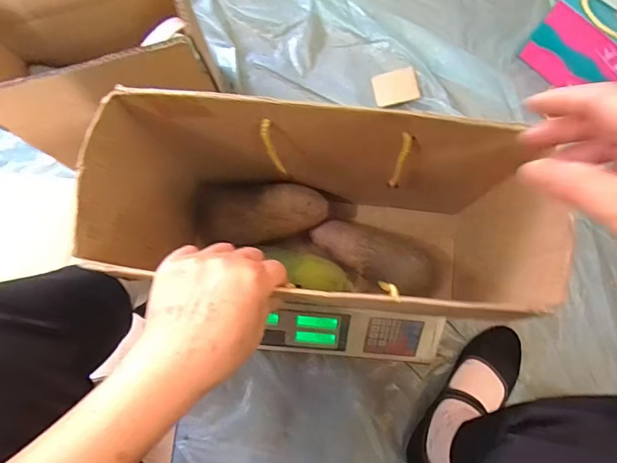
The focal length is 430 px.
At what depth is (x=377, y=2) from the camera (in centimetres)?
80.2

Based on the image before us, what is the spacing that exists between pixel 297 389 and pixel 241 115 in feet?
1.402

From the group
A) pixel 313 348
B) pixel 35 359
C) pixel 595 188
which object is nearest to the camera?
pixel 595 188

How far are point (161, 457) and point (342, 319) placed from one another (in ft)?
1.092

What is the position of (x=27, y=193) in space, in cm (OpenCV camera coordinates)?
(-53.2, -7.3, 85.6)

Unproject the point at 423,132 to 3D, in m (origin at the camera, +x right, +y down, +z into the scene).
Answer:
(0.099, -0.085, 0.367)

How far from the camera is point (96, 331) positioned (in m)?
0.378

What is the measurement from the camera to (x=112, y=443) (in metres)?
0.242

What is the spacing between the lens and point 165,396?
0.256m

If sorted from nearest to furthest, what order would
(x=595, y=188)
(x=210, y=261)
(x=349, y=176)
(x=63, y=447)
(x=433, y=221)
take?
(x=595, y=188) → (x=63, y=447) → (x=210, y=261) → (x=349, y=176) → (x=433, y=221)

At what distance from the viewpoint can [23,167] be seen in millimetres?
762

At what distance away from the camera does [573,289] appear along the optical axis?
0.667m

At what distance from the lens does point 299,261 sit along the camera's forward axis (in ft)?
1.733

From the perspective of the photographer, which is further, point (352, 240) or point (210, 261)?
point (352, 240)

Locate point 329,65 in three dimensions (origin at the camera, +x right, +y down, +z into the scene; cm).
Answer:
(3.8, -29.2, 76.2)

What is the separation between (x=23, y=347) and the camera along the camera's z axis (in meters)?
0.324

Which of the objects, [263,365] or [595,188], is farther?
[263,365]

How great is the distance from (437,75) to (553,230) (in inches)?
19.41

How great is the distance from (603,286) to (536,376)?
0.185m

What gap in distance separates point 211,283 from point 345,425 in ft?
1.489

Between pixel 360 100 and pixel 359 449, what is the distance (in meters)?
0.556

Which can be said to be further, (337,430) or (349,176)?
(337,430)

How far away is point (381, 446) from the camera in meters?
0.634
